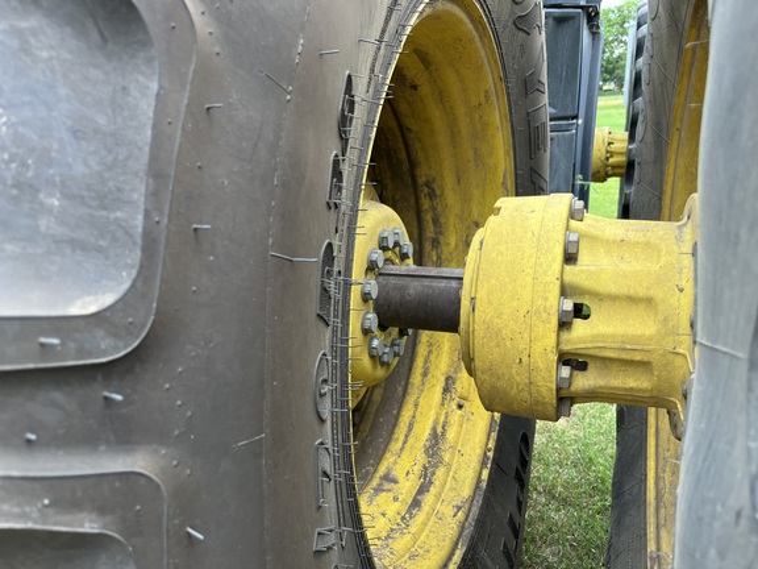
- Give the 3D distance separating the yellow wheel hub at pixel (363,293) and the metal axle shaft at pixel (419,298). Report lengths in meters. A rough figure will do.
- approx 0.1 m
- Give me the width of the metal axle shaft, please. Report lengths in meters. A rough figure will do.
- About 0.1 m, judging by the image.
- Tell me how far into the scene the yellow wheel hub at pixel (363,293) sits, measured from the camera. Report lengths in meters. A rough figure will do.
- 2.2 m from the camera.
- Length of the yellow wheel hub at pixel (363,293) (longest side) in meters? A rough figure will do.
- My estimate is 0.4 m.
